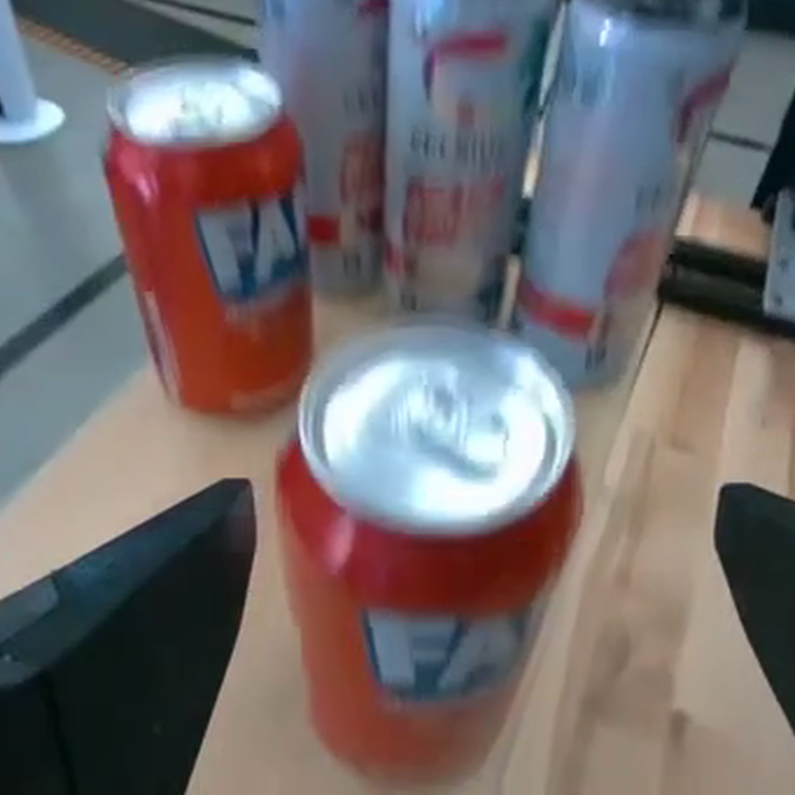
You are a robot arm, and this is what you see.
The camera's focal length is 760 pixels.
Is the gripper to the left of the red can located at 203,164 in the image? Answer yes or no.
Answer: No.
What is the depth gap between the gripper fingertips and the red can located at 203,164, along the approach direction only? Answer in a sentence.
Answer: Moving straight along its axis, the tool tip reaches the level of the red can located at 203,164 after 136 mm.
